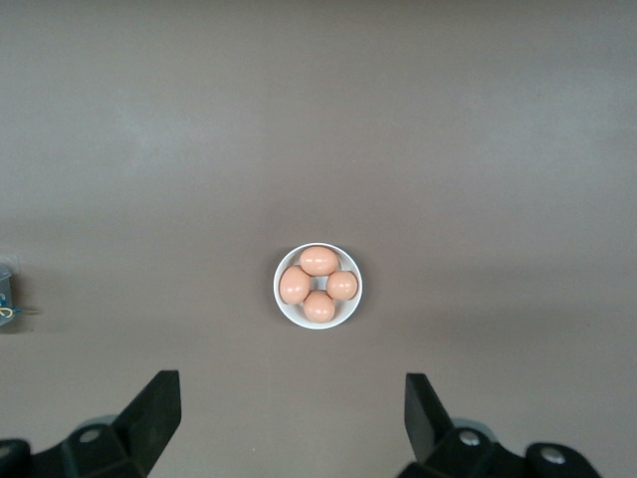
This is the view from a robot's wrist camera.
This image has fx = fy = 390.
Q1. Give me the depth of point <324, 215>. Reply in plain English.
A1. The depth is 22.0 inches.

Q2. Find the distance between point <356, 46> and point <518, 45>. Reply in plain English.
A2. About 8.7 inches apart.

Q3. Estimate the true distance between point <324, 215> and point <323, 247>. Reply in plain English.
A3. Straight line: 2.1 inches.

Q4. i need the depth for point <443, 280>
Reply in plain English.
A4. Depth: 22.3 inches.

